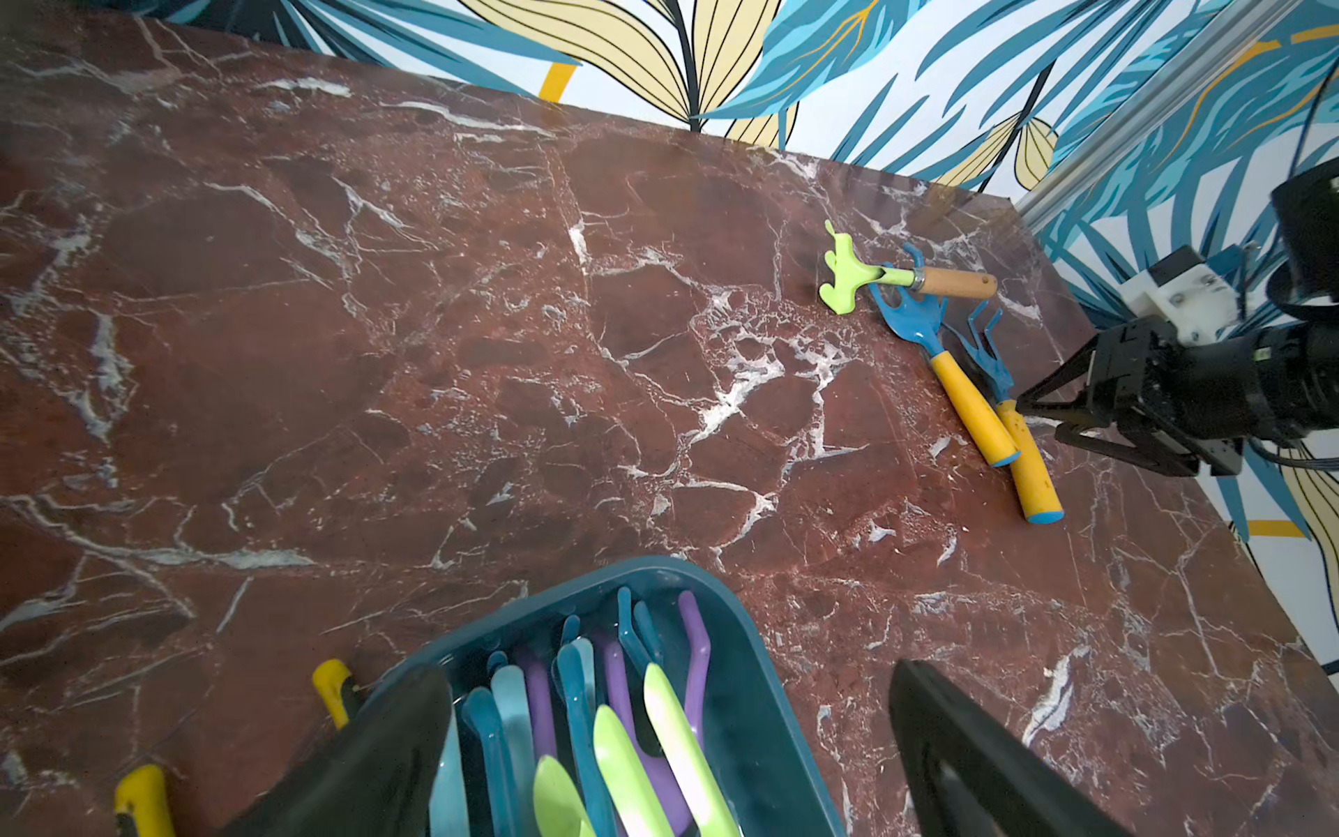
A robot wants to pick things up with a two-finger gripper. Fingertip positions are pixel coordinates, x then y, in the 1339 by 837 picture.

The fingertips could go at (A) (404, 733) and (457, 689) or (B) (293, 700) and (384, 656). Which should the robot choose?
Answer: B

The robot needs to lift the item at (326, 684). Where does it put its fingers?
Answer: [[337, 787], [346, 600]]

